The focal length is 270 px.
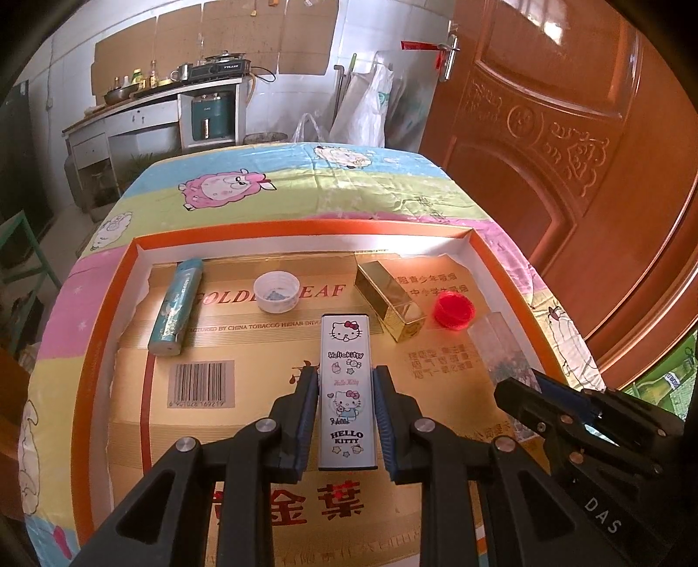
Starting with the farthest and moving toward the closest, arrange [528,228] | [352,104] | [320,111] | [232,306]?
[320,111], [352,104], [528,228], [232,306]

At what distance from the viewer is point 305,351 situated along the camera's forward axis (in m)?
0.155

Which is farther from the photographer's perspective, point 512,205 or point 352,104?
point 352,104

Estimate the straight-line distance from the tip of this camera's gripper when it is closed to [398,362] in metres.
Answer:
0.043

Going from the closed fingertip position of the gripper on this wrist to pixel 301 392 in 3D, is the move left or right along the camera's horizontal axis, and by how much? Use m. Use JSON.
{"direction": "left", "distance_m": 0.017}

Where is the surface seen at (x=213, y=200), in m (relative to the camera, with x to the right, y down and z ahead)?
(-0.151, -0.119, 0.261)

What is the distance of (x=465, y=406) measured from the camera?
14.7 cm

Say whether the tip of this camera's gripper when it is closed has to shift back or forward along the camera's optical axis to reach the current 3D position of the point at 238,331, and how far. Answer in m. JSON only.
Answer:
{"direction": "forward", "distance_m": 0.027}

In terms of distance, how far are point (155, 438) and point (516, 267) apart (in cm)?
35.8

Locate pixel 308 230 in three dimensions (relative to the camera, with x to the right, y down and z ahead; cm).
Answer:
(-2.9, -5.7, 19.8)

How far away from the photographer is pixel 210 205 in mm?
254

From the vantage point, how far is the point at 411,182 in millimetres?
356

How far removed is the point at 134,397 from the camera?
4.47 inches

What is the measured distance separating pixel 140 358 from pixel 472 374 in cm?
21.7

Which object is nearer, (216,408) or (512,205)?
(216,408)

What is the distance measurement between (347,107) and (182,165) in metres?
1.134

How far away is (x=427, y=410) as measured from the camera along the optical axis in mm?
143

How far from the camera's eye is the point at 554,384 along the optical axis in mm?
116

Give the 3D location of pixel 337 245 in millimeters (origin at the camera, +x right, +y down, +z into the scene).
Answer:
(-8, -48, 213)

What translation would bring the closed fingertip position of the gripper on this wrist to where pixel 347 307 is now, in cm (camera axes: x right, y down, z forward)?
(0.1, -3.3, 5.2)

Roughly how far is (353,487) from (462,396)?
8.7 cm

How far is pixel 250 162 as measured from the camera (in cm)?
34.2

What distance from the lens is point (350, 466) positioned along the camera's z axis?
9.8cm

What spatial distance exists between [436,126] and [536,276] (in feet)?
2.412

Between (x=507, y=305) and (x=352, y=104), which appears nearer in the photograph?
(x=507, y=305)

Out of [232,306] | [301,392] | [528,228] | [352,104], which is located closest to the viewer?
[301,392]

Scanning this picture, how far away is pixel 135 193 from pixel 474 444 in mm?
447
